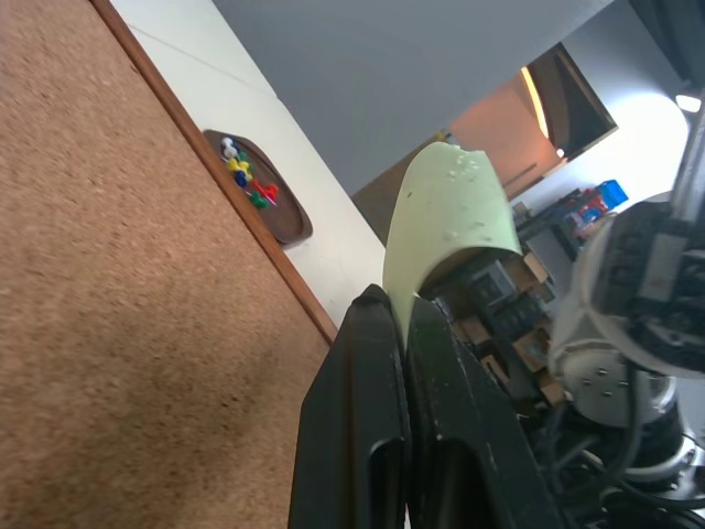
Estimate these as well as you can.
<question>Along the viewing direction, how far away is the tray at (x=274, y=208)?
A: 305mm
B: 457mm</question>
<answer>A</answer>
<question>i need the depth for the spot at (x=290, y=184)
A: 204mm
B: 400mm</question>
<answer>B</answer>
<question>Please tell me whether the pushpins at (x=241, y=179) or the green note at (x=449, y=226) is farther from the camera.
A: the pushpins
B: the green note</question>
<answer>A</answer>
<question>distance camera the spot at (x=109, y=291)
A: 76mm
B: 132mm</question>
<answer>B</answer>
<question>What's the distance from my viewpoint to the spot at (x=658, y=301)?
A: 440mm
B: 135mm
C: 244mm</question>
<answer>B</answer>
